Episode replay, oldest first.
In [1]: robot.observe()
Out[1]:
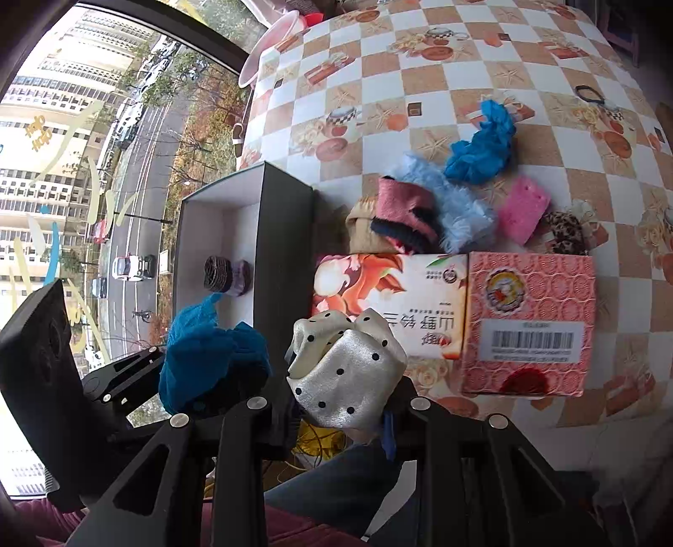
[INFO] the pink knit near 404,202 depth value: 8.4 in
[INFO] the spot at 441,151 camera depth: 10.5 in
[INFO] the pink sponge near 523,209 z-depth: 8.1 in
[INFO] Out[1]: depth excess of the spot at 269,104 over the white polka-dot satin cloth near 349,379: 12.9 in
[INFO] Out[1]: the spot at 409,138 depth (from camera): 11.2 in
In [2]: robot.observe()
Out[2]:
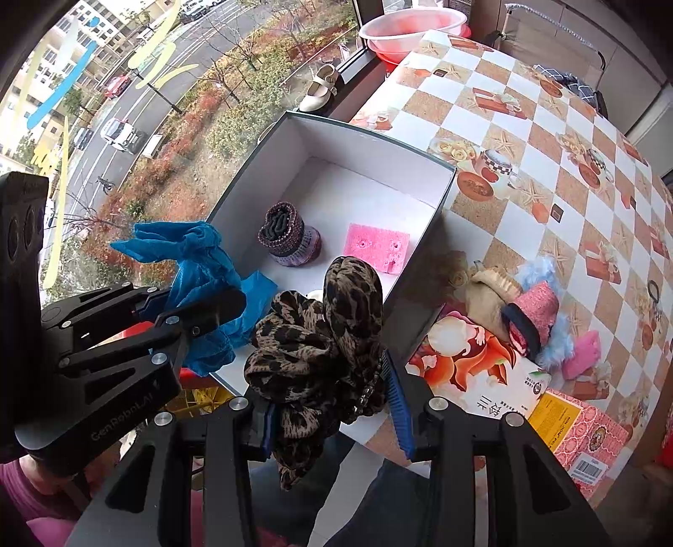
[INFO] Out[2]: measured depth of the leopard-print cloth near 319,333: 3.4 in
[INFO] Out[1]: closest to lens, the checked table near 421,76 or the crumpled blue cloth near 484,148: the crumpled blue cloth
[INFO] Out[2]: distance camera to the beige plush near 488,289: 9.4 in
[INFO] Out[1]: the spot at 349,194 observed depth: 12.8 in
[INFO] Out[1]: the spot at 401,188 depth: 8.3 in
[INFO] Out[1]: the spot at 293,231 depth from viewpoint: 12.3 in
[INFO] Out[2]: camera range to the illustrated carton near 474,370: 8.1 in
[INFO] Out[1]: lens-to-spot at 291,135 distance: 14.8 in
